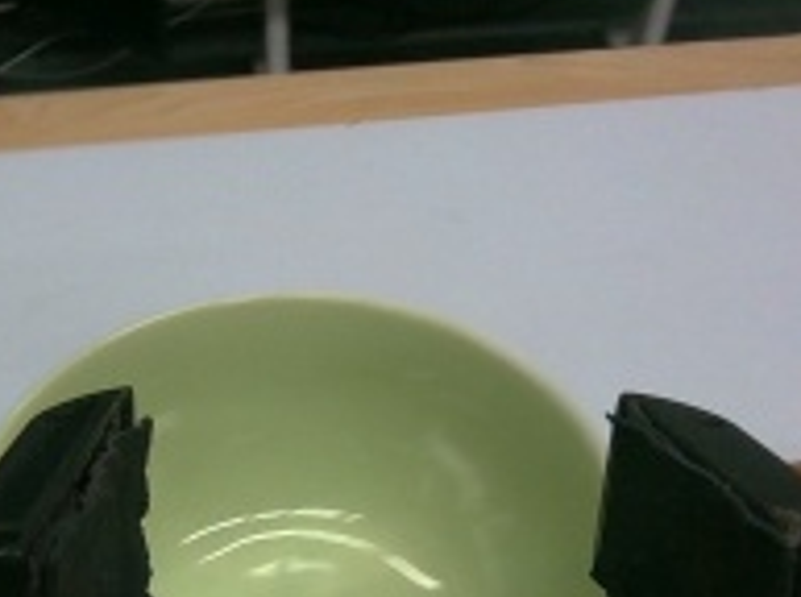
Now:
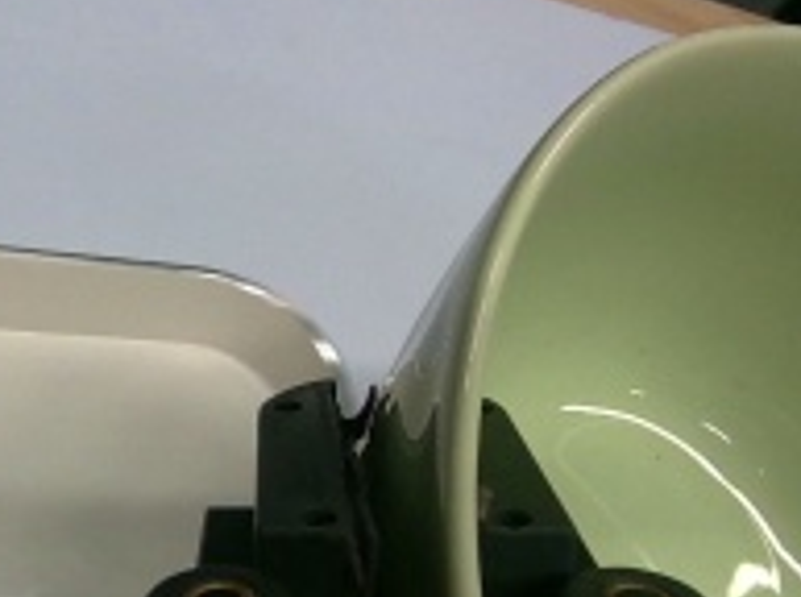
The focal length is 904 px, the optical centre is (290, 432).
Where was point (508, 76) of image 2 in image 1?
[669, 178]
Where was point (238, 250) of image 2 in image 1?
hidden
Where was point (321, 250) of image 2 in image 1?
hidden
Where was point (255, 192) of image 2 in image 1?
hidden
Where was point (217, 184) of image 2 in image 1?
hidden
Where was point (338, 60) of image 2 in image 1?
[505, 215]
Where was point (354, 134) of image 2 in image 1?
[534, 274]
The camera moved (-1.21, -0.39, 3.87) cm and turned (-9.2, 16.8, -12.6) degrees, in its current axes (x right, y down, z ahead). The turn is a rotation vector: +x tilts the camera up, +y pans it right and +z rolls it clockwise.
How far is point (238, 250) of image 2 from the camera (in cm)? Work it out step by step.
Same point in image 1: hidden, so can't triangulate
Estimated depth ≈ 23.9 cm
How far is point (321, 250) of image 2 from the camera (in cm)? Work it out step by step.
Same point in image 1: hidden, so can't triangulate
Estimated depth ≈ 25.0 cm
